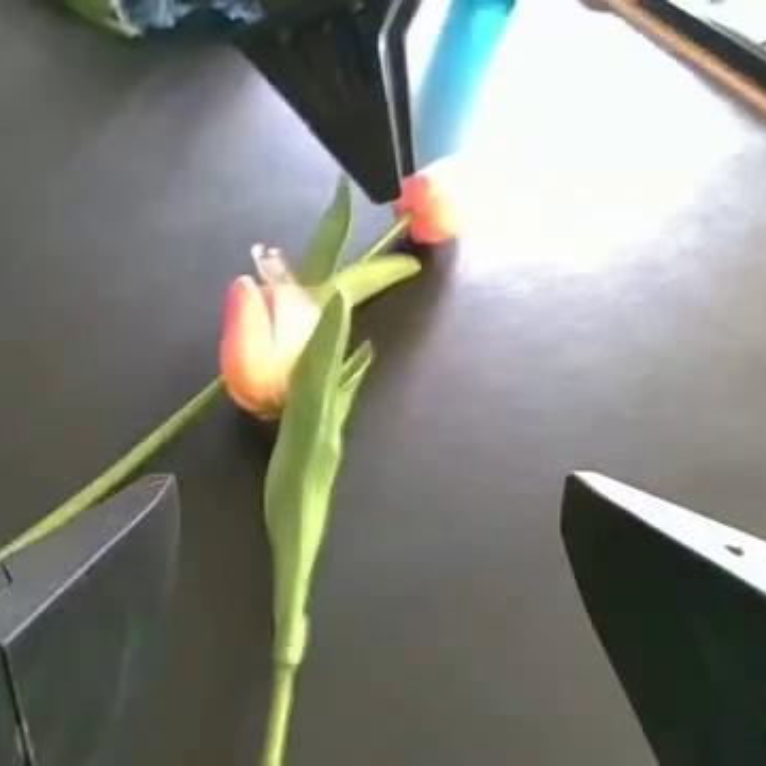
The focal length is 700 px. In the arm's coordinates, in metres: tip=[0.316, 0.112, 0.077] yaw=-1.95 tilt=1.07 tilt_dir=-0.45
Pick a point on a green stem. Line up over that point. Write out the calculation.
Green stem: pixel (281, 709)
Going straight down, the gripper lands at: (311, 697)
Offset right in the picture ≈ -0.008 m
Offset up in the picture ≈ -0.004 m
Picture right, in the arm's axes = (cos(yaw), sin(yaw)) = (cos(-1.95), sin(-1.95)) = (-0.370, -0.929)
Picture up, in the arm's axes = (-sin(yaw), cos(yaw)) = (0.929, -0.370)
Move = offset right × picture right + offset up × picture up = -0.008 × (-0.370, -0.929) + (-0.004) × (0.929, -0.370) = (-0.001, 0.009) m
New position = tip + move = (0.316, 0.112) + (-0.001, 0.009) = (0.315, 0.121) m
Distance to move = √((-0.001)² + 0.009²) = 0.009 m
Lined up to begin with (within 0.02 m)? 0.009 < 0.02, so yes
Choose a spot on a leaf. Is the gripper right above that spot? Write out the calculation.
Leaf: pixel (313, 269)
Going straight down, the gripper lands at: (311, 697)
Offset right in the picture ≈ -0.002 m
Offset up in the picture ≈ 0.156 m
Picture right, in the arm's axes = (cos(yaw), sin(yaw)) = (cos(-1.95), sin(-1.95)) = (-0.370, -0.929)
Picture up, in the arm's axes = (-sin(yaw), cos(yaw)) = (0.929, -0.370)
Move = offset right × picture right + offset up × picture up = -0.002 × (-0.370, -0.929) + 0.156 × (0.929, -0.370) = (0.146, -0.056) m
New position = tip + move = (0.316, 0.112) + (0.146, -0.056) = (0.462, 0.056) m
Distance to move = √(0.146² + (-0.056)²) = 0.156 m
Lined up (within 0.02 m)? 0.156 ≥ 0.02, so no
